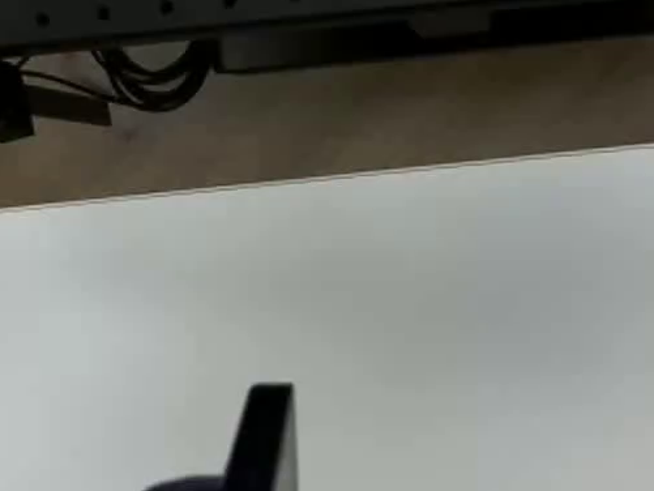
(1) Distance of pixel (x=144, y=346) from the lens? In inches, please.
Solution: Estimated at 20.2 in.
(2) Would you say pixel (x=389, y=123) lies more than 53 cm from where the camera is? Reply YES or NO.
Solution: YES
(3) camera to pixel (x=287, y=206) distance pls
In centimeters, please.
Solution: 49.2 cm from the camera.
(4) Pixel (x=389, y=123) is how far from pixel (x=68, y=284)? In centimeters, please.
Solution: 81.2 cm
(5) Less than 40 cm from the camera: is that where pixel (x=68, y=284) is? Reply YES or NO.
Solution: NO
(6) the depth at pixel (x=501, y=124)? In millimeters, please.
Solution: Looks like 1251 mm.
